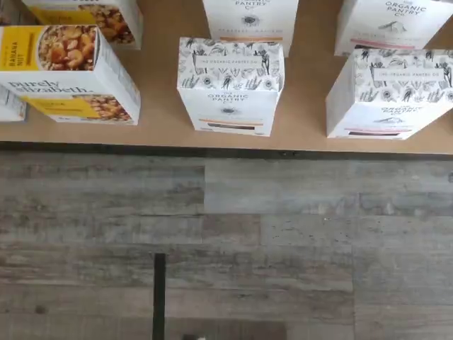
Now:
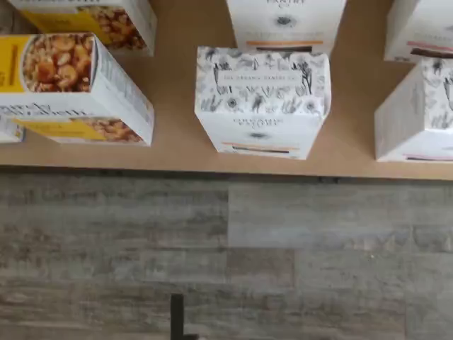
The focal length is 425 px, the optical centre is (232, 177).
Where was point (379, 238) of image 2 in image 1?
[331, 203]
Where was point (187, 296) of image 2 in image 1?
[169, 255]
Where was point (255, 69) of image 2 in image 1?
[225, 54]
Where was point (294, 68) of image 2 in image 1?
[256, 54]
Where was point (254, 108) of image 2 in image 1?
[224, 85]
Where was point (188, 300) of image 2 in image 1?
[169, 258]
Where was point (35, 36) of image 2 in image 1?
[48, 26]
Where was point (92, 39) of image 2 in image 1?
[95, 29]
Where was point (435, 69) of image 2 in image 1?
[364, 56]
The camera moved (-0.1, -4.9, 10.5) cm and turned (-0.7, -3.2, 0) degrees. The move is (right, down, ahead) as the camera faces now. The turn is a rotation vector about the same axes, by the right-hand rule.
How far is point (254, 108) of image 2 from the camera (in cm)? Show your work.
Match in image 1: (224, 85)
Lens distortion: small
Without the rotation = (224, 85) rotated by (0.7, 3.2, 0) degrees = (248, 80)
Disparity in y = 80 − 108 = -28 px
Pixels from centre = 80 − 177 = -97 px
Depth = (focal length × move down − pixels from centre × move ahead) ÷ disparity = (425 × (-4.9) − (-97) × 10.5) ÷ (-28) = (-2082.5 − (-1018.5)) ÷ (-28) = -1064 ÷ (-28) = 38.0 cm
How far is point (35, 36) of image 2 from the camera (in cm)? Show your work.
Match in image 1: (48, 26)
Lens distortion: small
Without the rotation = (48, 26) rotated by (0.7, 3.2, 0) degrees = (75, 24)
Disparity in x = 75 − 35 = 40 px
Pixels from centre = 75 − 232 = -157 px
Depth = (focal length × move right − pixels from centre × move ahead) ÷ disparity = (425 × (-0.1) − (-157) × 10.5) ÷ 40 = (-42.5 − (-1648.5)) ÷ 40 = 1606 ÷ 40 = 40.1 cm
